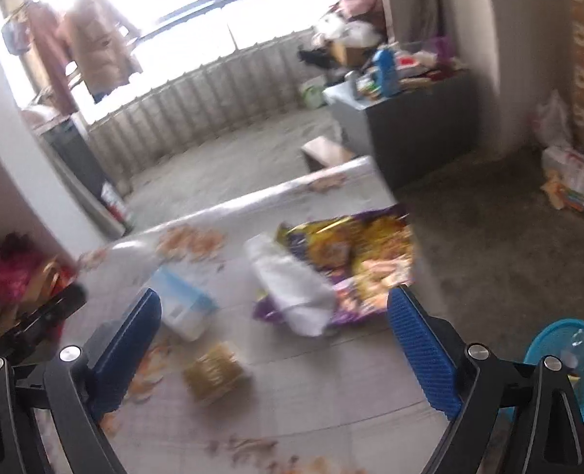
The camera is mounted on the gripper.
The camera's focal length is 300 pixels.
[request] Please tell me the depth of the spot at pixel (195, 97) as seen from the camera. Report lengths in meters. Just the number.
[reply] 2.095
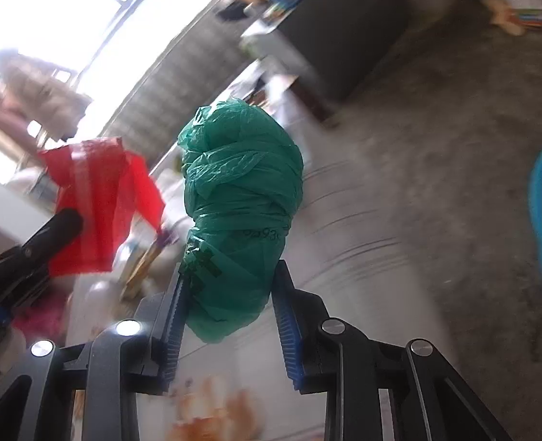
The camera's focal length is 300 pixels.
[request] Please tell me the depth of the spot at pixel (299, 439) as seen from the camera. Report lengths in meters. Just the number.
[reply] 0.179
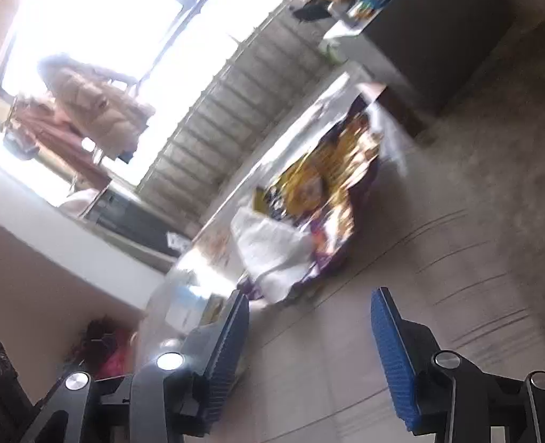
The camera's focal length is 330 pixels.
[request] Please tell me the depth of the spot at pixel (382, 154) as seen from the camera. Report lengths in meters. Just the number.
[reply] 0.360
